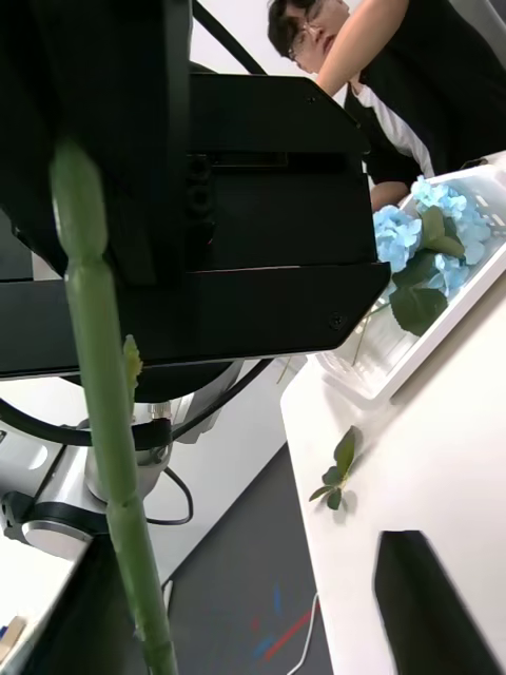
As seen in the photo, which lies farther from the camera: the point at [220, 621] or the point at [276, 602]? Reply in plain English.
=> My answer is the point at [220, 621].
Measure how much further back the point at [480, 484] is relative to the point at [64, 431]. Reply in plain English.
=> Roughly 243 mm farther from the camera.
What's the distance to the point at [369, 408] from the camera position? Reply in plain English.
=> Estimated at 607 mm.
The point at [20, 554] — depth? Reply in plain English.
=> It's roughly 2619 mm from the lens.
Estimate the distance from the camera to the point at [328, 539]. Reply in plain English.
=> It's about 551 mm away.
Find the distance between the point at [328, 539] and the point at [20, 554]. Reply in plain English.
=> Somewhere around 2817 mm.
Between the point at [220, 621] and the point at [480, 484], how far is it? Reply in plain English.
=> About 2198 mm apart.
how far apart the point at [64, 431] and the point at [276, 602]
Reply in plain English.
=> About 2031 mm apart.
